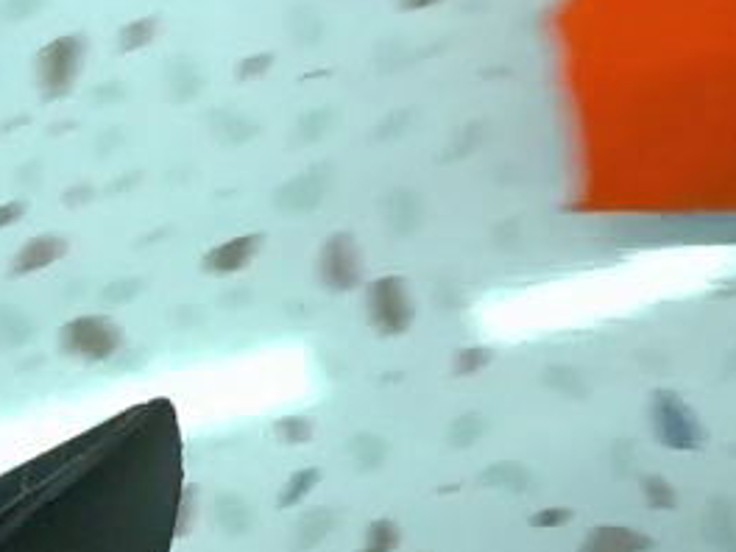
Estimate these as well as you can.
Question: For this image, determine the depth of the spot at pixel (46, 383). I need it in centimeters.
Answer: About 41 centimeters from the camera.

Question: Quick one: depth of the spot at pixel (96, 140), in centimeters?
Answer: About 42 centimeters from the camera.

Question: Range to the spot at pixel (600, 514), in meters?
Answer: Roughly 0.35 meters.

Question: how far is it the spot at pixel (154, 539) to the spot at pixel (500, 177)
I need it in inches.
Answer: approx 10 inches

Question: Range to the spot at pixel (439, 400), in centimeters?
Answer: Somewhere near 37 centimeters.

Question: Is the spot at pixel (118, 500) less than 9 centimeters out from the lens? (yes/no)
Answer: no

